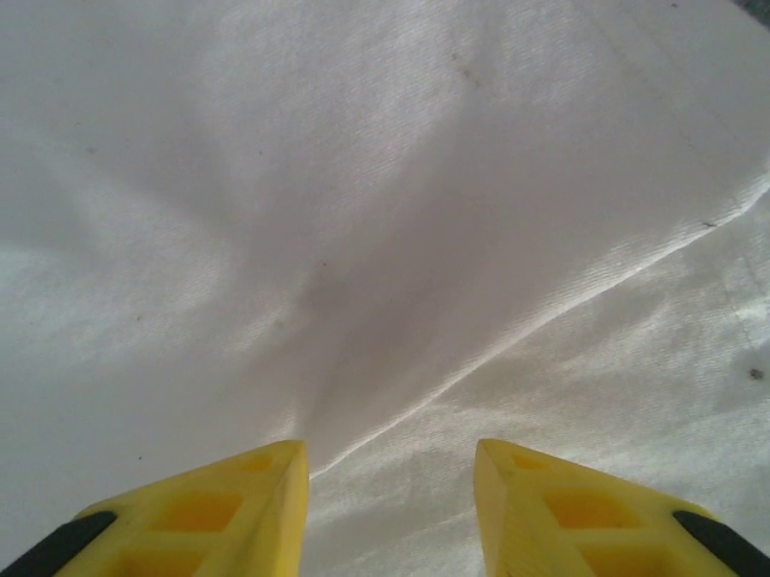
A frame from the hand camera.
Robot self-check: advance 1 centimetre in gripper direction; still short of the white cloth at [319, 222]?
Yes
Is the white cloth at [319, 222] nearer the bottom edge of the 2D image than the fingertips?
No
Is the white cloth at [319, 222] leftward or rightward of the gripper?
Left
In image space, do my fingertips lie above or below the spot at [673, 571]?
Above
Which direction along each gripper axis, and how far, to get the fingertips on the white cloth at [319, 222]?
17 mm to the left, 38 mm up, 36 mm forward
